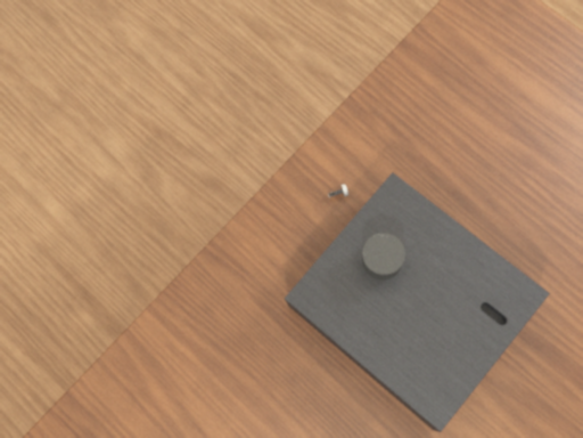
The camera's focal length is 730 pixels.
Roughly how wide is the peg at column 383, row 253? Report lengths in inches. 1.7in
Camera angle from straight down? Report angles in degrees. 15 deg
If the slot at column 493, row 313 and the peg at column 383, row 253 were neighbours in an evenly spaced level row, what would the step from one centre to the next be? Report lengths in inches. 5.1in
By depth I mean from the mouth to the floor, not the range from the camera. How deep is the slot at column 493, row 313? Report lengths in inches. 0.6in
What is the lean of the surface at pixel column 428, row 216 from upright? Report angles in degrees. 90 deg
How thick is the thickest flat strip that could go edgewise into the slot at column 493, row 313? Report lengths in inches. 0.4in
